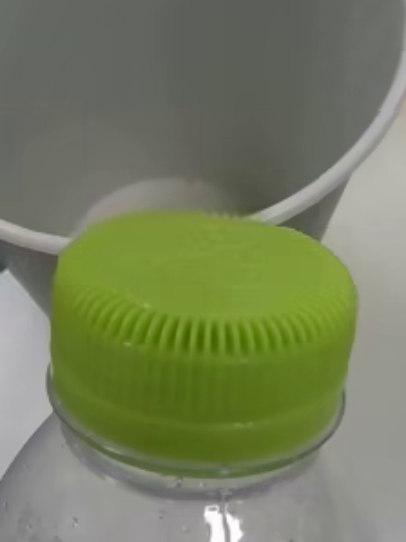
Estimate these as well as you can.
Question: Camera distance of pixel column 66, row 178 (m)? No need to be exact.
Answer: 0.46 m

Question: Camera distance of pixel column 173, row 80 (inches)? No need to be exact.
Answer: 17 in

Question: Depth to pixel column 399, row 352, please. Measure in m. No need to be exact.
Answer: 0.45 m

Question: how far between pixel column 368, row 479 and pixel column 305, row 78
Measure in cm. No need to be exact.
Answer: 23 cm

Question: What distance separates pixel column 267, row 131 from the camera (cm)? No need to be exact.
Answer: 43 cm

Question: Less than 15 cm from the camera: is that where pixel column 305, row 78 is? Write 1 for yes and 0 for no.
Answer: 0

